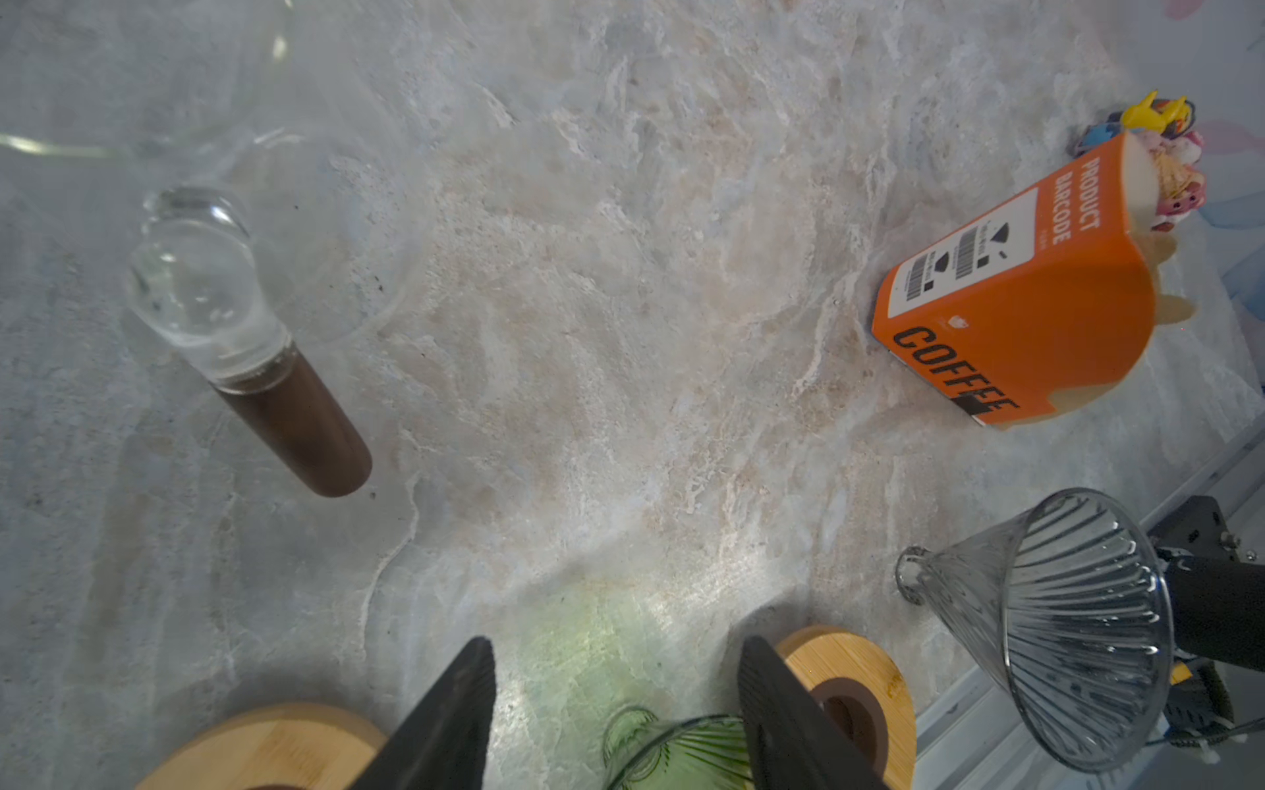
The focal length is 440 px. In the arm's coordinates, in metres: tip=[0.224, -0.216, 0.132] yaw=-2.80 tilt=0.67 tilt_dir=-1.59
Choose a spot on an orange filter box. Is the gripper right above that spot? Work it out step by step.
Orange filter box: at (1048, 321)
Going straight down, the gripper lands at: (548, 559)
Error right in the image ≈ 0.228 m
Error up in the image ≈ 0.105 m
Image right, in the arm's axes = (cos(yaw), sin(yaw)) = (cos(-2.80), sin(-2.80)) = (-0.942, -0.335)
Image up, in the arm's axes = (-sin(yaw), cos(yaw)) = (0.335, -0.942)
Move = error right × image right + error up × image up = 0.228 × (-0.942, -0.335) + 0.105 × (0.335, -0.942) = (-0.180, -0.175) m
New position = tip + move = (0.224, -0.216) + (-0.180, -0.175) = (0.044, -0.391) m
Length of the move = √((-0.180)² + (-0.175)²) = 0.251 m
Lined up (within 0.02 m)? 0.251 ≥ 0.02, so no
